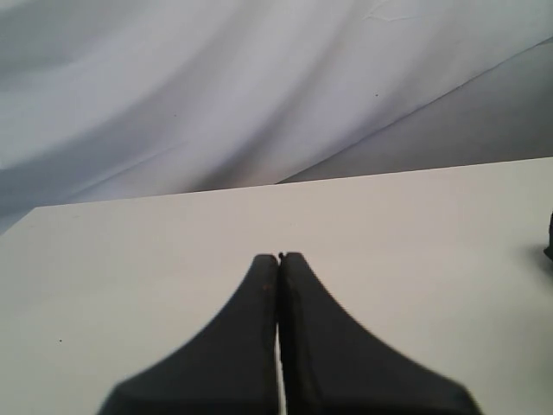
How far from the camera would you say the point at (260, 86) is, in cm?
Around 84.6 centimeters.
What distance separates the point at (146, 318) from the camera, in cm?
Close to 45.3 centimeters.
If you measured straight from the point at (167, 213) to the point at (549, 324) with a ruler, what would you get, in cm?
About 52.1 centimeters apart.
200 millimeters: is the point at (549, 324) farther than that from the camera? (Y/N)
Y
